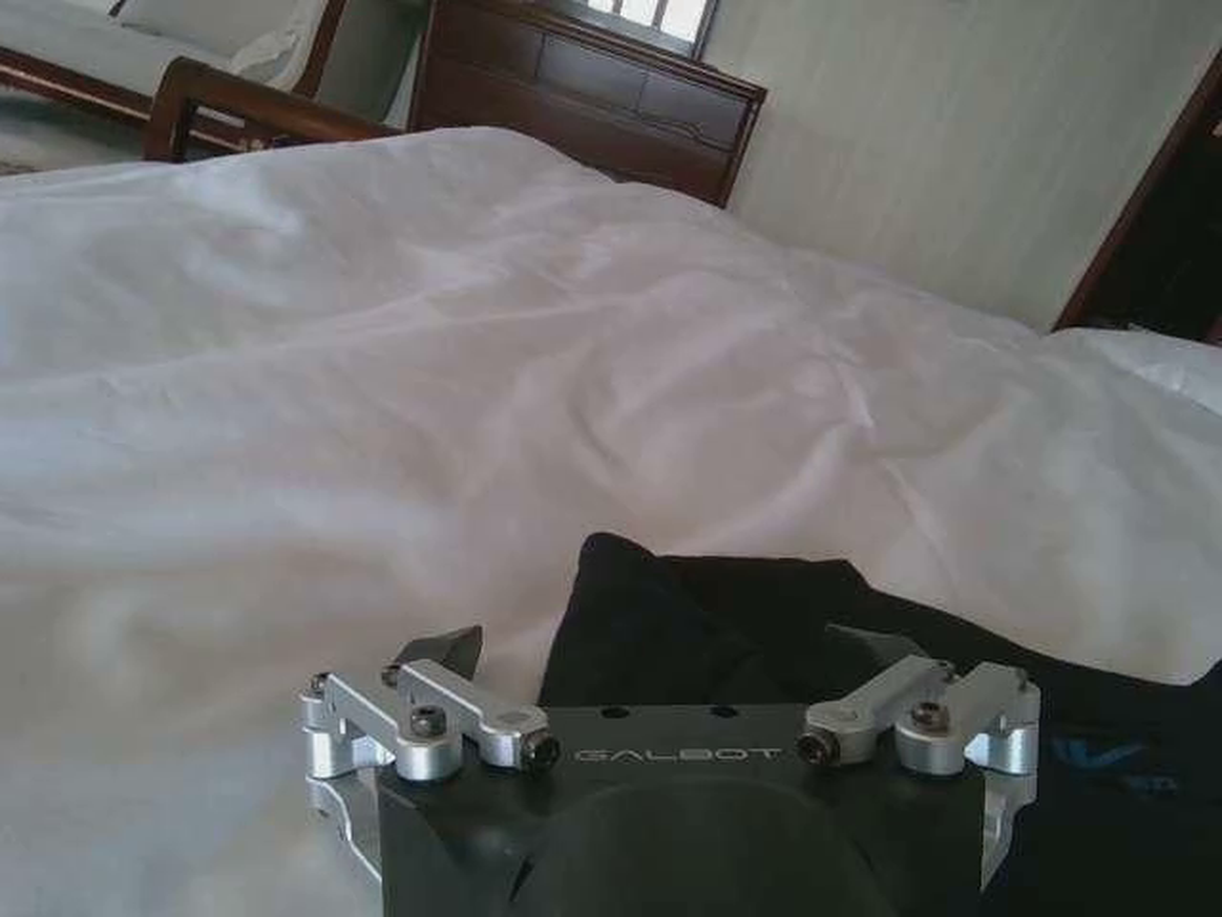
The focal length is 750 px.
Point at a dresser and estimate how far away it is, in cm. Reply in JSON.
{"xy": [634, 109], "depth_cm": 255.0}
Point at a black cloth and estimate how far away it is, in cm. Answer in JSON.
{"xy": [1121, 831], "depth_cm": 21.8}
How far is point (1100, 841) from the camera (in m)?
0.212
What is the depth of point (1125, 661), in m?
0.315
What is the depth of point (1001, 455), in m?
0.514
